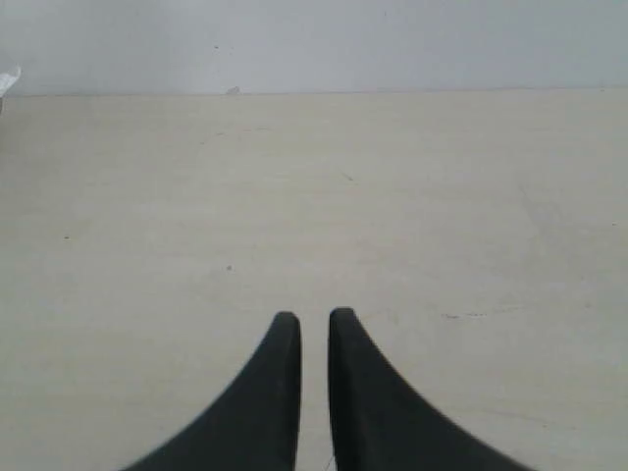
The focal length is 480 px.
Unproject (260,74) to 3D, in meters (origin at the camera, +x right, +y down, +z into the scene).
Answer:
(-0.071, -0.194, 0.666)

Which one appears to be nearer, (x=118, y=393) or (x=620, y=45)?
(x=118, y=393)

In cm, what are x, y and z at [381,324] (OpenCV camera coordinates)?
(4.8, 7.7, 33.9)

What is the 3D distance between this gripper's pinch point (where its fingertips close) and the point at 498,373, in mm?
225

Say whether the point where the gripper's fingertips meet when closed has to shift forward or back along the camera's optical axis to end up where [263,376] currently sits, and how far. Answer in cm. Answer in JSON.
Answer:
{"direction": "back", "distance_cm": 3.4}

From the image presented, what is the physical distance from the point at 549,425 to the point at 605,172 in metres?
0.29

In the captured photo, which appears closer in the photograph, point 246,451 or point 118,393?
point 246,451

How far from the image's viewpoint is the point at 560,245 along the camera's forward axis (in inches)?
15.45

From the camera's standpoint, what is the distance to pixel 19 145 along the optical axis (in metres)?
0.60

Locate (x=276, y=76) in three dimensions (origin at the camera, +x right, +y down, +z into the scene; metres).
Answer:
(-0.049, -0.191, 0.665)

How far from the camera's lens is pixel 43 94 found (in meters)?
0.73

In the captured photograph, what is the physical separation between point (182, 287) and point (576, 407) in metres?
0.28

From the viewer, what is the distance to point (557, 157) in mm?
500

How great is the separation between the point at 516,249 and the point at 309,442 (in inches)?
8.87

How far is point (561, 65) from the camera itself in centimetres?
60.6

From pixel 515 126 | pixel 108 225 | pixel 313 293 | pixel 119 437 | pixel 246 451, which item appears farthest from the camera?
pixel 515 126

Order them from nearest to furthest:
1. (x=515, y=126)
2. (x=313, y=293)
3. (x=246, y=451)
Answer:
(x=246, y=451)
(x=313, y=293)
(x=515, y=126)

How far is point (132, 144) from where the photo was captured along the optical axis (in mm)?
584

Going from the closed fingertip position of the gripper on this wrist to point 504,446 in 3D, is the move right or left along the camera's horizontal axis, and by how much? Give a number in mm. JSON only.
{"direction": "right", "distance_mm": 104}

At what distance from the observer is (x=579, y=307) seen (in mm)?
341

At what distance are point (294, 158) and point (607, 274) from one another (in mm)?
311

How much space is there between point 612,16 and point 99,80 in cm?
67.2

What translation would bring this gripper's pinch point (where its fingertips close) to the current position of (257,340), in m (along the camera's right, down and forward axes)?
(-0.039, 0.053, 0.215)

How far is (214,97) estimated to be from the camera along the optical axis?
689 millimetres

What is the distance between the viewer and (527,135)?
540 mm

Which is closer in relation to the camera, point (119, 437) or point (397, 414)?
point (397, 414)

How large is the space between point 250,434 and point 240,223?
38.0 cm
